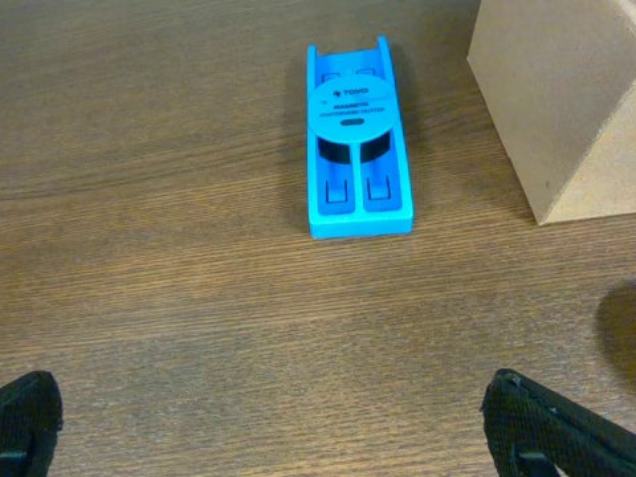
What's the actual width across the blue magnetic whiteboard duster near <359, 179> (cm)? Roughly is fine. 5 cm
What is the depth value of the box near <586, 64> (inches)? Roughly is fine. 6 in
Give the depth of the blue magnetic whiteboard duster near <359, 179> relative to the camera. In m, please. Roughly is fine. 0.22 m
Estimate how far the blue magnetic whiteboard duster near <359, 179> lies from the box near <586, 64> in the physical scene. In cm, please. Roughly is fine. 10 cm
